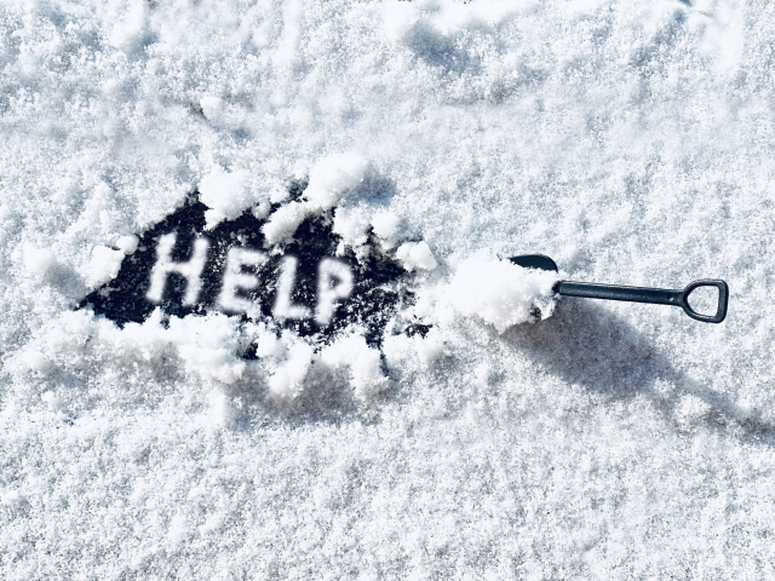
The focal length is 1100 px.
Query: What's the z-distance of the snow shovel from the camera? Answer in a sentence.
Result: Seen from the camera, the snow shovel lies at a depth of 54.6 cm.
